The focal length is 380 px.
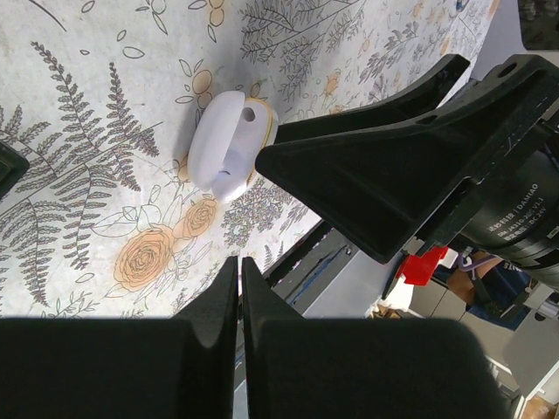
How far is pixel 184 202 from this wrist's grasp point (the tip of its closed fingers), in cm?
7.5

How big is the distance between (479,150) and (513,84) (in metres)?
0.027

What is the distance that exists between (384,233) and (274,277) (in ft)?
0.654

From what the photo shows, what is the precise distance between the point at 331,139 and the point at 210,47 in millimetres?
71

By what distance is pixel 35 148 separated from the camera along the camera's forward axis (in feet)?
0.420

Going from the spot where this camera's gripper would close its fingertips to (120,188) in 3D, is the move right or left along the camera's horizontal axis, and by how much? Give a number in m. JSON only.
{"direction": "left", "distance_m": 0.058}

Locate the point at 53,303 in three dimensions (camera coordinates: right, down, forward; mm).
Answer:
(-105, 44, 164)

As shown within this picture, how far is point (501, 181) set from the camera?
0.578 feet

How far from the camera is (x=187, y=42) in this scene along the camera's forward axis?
16.2cm

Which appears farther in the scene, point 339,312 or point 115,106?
point 339,312

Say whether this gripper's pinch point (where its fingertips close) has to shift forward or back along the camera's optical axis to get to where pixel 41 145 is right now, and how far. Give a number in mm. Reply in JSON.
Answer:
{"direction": "back", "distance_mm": 19}

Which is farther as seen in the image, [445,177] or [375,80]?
[375,80]

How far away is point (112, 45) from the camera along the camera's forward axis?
0.135 meters

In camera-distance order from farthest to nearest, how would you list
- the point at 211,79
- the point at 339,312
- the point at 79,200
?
the point at 339,312 > the point at 211,79 > the point at 79,200

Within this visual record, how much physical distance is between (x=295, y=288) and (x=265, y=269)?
4.00 inches

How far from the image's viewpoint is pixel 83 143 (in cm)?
14.2

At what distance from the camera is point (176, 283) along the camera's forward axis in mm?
238

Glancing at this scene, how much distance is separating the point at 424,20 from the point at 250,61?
0.255 m

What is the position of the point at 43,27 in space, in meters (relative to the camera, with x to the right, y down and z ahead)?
(-0.076, -0.058, 0.113)

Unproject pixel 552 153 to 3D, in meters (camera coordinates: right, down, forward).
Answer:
(0.129, -0.027, 0.189)

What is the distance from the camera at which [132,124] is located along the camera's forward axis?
0.157m

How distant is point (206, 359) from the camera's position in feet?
0.145

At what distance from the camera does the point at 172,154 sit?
18.4 cm

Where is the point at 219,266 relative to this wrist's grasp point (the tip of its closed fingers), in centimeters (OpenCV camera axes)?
(-2.9, 2.2, 12.4)

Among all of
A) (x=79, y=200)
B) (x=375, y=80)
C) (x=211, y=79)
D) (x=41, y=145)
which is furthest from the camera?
(x=375, y=80)

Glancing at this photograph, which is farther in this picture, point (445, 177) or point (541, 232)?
point (541, 232)

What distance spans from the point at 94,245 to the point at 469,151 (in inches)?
6.77
